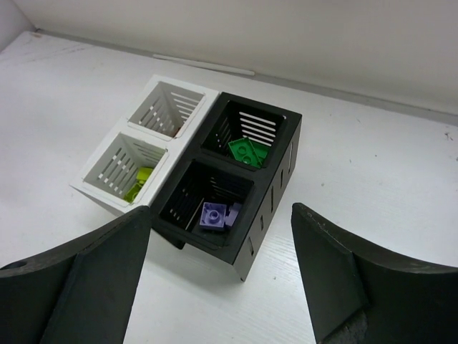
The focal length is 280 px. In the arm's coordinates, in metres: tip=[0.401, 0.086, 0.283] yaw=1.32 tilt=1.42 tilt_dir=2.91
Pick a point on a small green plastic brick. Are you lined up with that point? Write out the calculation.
Small green plastic brick: pixel (242, 150)
Where the gripper would land if lowered vertically: (251, 291)
Offset right in the image ≈ -0.001 m
Offset up in the image ≈ 0.172 m
Image right, in the arm's axes = (cos(yaw), sin(yaw)) = (cos(1.32), sin(1.32)) = (0.248, 0.969)
Image up, in the arm's axes = (-sin(yaw), cos(yaw)) = (-0.969, 0.248)
Move = offset right × image right + offset up × image up = -0.001 × (0.248, 0.969) + 0.172 × (-0.969, 0.248) = (-0.167, 0.042) m
New position = tip + move = (0.401, 0.086) + (-0.167, 0.042) = (0.234, 0.128) m
Length of the move = √((-0.167)² + 0.042²) = 0.172 m
Lined up (within 0.02 m)? 0.172 ≥ 0.02, so no
